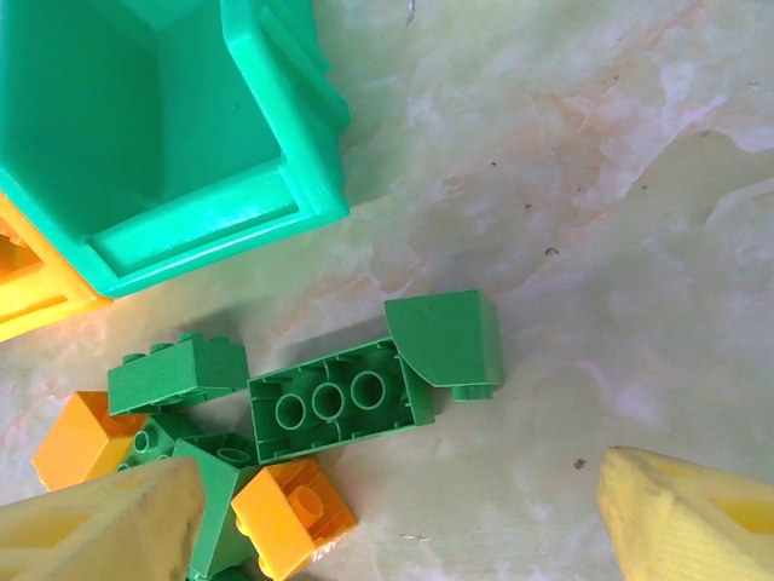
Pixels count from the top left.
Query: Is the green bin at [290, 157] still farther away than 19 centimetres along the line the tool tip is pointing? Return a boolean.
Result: False
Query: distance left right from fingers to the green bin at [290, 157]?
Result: Roughly 3.5 centimetres left for the green bin at [290, 157].
